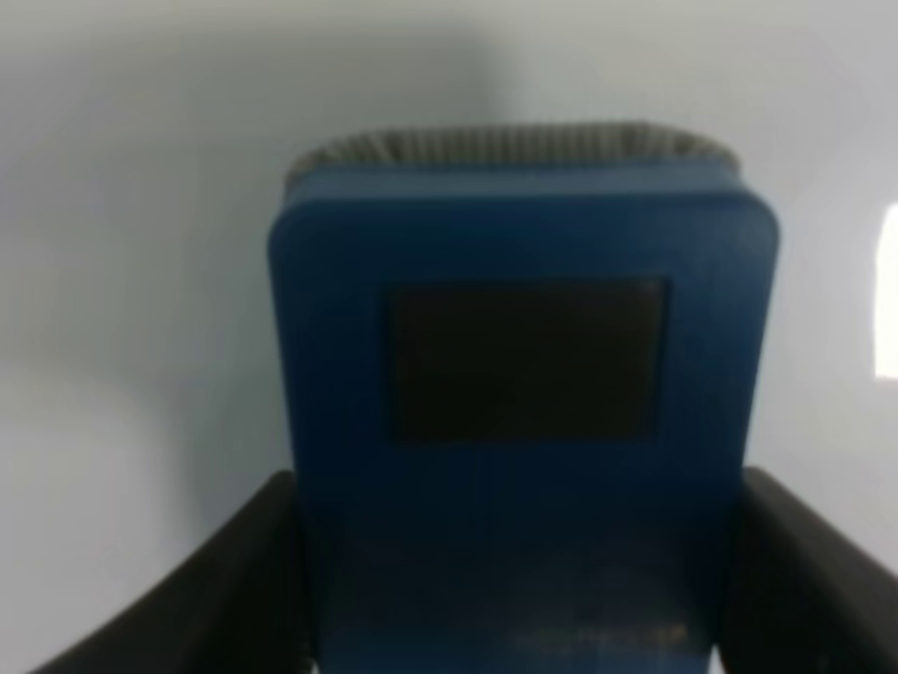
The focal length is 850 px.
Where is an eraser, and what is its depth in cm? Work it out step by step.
Position in the image: (522, 420)
Edges: (286, 398), (751, 398)
Apparent size = 751 − 286 = 465 px
Physical size ≈ 5.2 cm
Distance = focal length × physical size ÷ apparent size = 850 × 5.2 ÷ 465 = 9.5 cm
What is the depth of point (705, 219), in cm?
8.8
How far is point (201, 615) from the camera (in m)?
0.08
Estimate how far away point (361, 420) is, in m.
0.10
